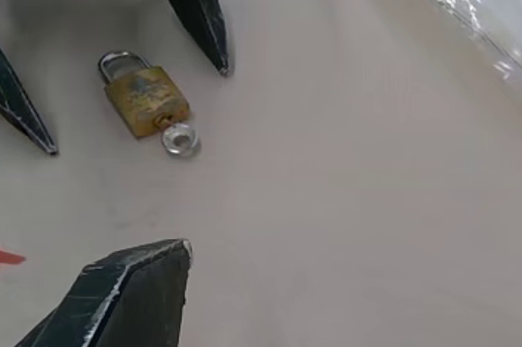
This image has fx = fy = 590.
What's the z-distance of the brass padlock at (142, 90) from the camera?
21.7 cm
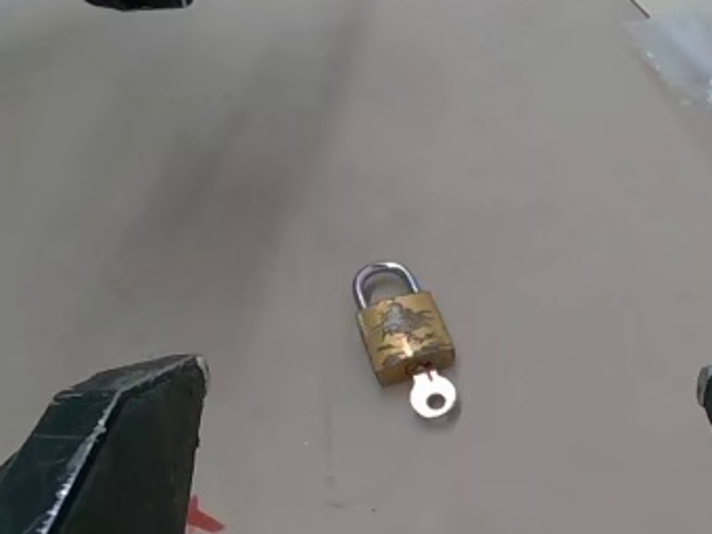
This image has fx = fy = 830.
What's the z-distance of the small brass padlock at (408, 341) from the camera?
23.3 cm
